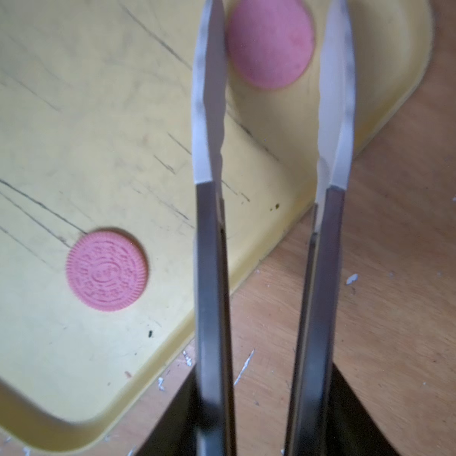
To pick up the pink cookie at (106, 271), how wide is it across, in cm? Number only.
4.3
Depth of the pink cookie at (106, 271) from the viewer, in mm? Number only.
140
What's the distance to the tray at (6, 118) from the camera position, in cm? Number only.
12.9
